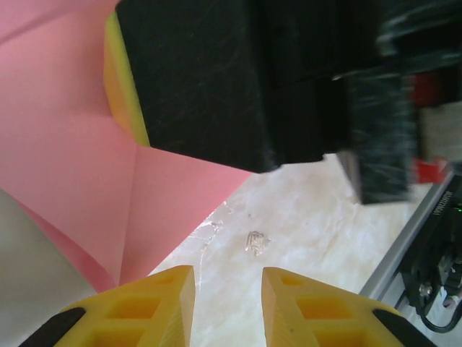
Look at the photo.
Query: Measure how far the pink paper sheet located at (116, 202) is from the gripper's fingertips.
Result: Distance is 54mm.
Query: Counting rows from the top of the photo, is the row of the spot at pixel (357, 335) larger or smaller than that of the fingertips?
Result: The row number is larger for the spot at pixel (357, 335).
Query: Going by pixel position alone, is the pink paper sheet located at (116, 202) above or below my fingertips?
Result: In the 2D image, the pink paper sheet located at (116, 202) is above the fingertips.
